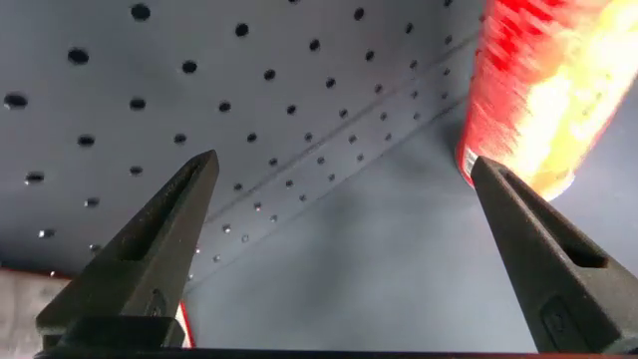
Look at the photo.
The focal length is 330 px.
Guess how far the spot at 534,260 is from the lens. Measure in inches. ~3.5in
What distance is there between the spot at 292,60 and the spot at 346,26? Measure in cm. ~3.1cm
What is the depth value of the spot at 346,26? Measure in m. ~0.155m
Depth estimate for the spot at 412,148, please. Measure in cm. ~24.0cm
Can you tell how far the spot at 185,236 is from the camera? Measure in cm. ~10.0cm
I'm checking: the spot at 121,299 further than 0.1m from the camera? No
